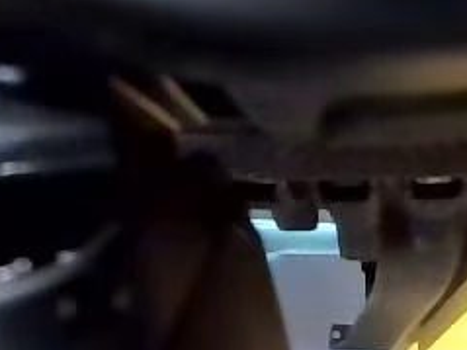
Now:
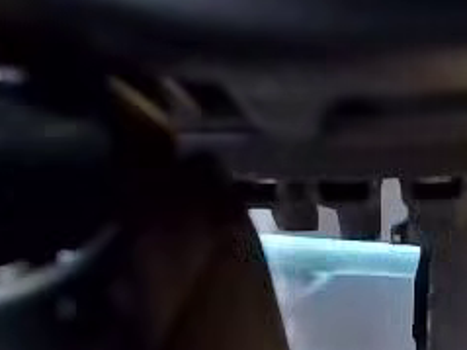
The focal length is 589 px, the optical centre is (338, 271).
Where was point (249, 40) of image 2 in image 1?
on the gripper
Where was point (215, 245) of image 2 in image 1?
on the gripper
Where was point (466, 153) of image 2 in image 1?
on the gripper
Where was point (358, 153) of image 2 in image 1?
on the gripper
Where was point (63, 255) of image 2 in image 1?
on the gripper
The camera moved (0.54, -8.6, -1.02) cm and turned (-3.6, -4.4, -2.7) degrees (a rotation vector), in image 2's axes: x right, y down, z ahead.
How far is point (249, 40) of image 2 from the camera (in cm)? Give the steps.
In image 1: it moves with the camera, so can't triangulate
Depth ≈ 5.3 cm
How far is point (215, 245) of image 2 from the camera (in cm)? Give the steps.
In image 1: it moves with the camera, so can't triangulate
Depth ≈ 6.3 cm
